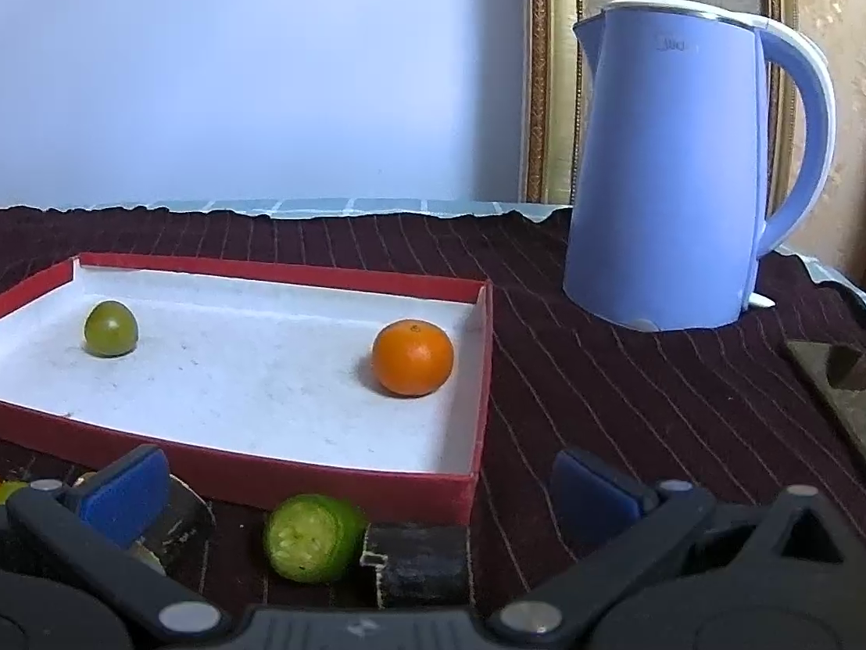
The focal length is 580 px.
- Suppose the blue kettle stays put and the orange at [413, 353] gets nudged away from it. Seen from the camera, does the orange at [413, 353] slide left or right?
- left
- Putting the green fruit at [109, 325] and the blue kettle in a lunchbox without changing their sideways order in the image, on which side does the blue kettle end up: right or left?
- right
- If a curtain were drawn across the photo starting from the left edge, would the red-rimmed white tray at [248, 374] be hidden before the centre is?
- yes
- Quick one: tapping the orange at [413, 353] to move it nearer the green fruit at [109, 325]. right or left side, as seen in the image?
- right
